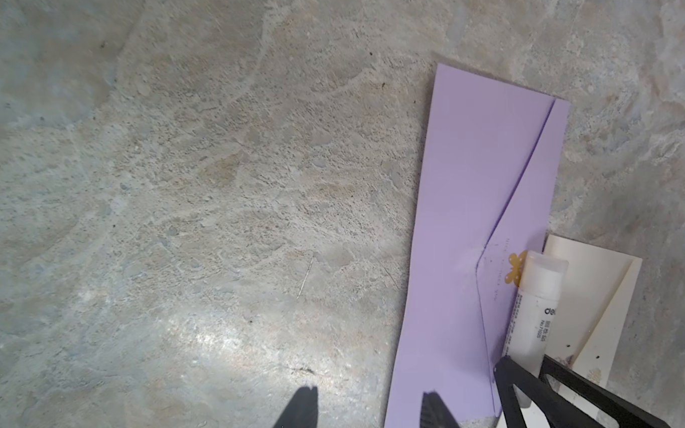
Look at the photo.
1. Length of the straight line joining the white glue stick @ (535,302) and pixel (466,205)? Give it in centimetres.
Roughly 8.1 cm.
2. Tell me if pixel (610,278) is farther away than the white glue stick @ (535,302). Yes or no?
yes
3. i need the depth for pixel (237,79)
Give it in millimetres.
The camera is 168 mm from pixel (237,79).
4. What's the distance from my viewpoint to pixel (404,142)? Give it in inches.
The depth is 7.6 in.
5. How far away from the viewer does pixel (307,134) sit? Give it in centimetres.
Pixel (307,134) sits about 18.0 cm away.
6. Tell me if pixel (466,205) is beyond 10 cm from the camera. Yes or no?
yes
